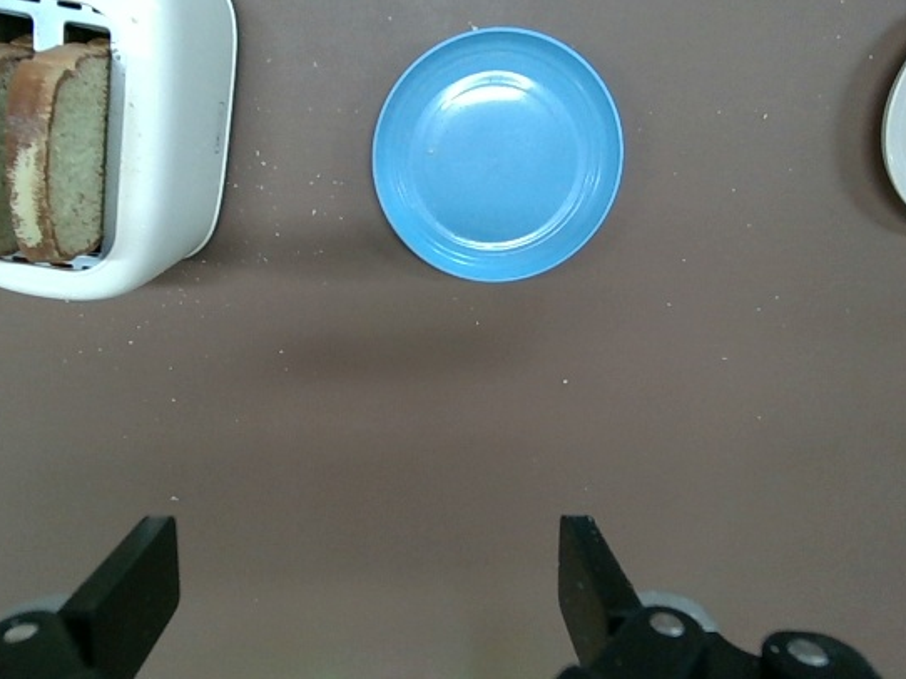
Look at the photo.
Using depth, how far is the blue plate at (497, 144) from the bread slice at (59, 94) (centimeters)? Digits only.

32.6

Judging by the image, how wide do you think the blue plate is (centimeters)? Digits only.

19.8

As seen in the photo, which lies farther from the camera: the blue plate or the bread slice at (59, 94)?

blue plate

